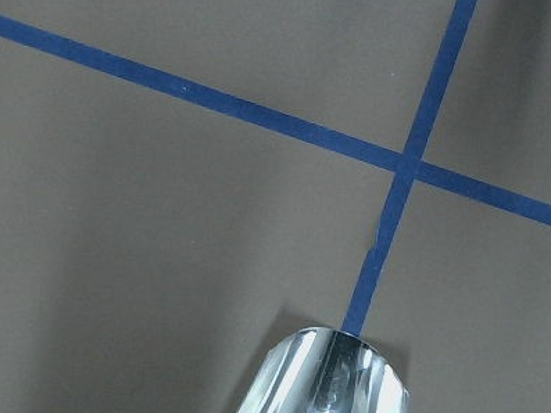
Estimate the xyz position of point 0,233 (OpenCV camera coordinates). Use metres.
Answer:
(-0.135, 0.013, 0.327)

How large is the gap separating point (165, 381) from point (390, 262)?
127 millimetres

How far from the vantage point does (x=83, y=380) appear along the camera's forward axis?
0.327 meters

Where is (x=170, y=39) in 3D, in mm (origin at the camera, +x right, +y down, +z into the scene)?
(-52, -83, 319)

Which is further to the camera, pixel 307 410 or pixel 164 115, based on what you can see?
pixel 164 115

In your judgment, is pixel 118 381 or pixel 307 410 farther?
pixel 118 381

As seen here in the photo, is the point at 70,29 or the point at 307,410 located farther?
the point at 70,29

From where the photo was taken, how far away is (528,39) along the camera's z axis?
1.019 ft

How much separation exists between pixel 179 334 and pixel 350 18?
17.9 centimetres

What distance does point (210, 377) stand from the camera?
1.064 ft

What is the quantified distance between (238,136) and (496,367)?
17.4 centimetres

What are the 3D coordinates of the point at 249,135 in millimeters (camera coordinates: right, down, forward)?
(-13, -36, 319)

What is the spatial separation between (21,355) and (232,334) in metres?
0.105

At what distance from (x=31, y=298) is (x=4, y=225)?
0.039 metres

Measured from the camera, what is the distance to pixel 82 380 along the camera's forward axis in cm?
32.7

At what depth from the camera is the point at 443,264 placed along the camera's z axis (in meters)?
0.317

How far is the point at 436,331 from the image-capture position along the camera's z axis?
31.8cm

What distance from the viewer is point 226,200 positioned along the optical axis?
32.1 centimetres

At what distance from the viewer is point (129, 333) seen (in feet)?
1.068

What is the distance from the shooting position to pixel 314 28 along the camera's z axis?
31.5 centimetres

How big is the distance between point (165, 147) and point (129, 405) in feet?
0.426
